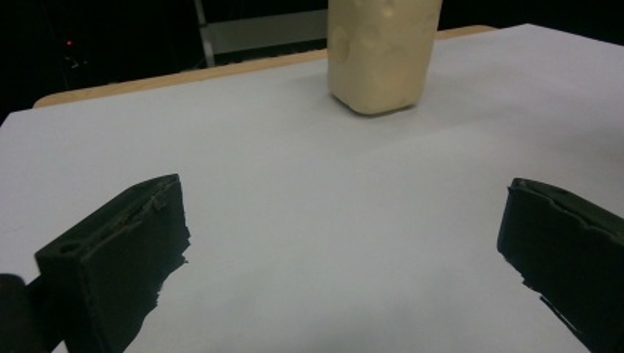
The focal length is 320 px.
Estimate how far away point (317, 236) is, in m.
0.203
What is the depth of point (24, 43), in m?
1.094
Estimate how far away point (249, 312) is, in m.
0.164
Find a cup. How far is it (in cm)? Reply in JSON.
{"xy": [381, 50], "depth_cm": 27.4}
